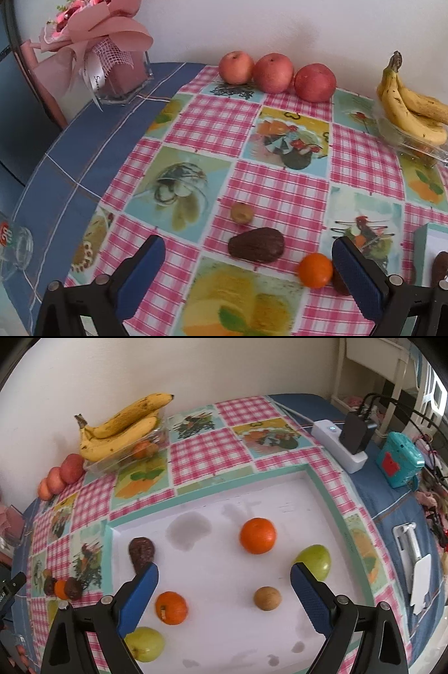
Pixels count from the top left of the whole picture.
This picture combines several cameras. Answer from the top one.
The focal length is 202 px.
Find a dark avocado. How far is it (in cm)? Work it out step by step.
Location: (256, 245)
Endpoints: (227, 245), (285, 245)
Apparent span = 285 - 227 = 58 px
Physical span ≈ 5.6 cm
Depth = focal length × physical span / apparent span = 202 × 5.6 / 58 = 19.5 cm
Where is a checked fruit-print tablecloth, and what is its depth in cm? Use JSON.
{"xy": [276, 182], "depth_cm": 24.9}
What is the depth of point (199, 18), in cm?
34.0
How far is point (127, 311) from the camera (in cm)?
5.8
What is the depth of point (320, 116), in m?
0.322
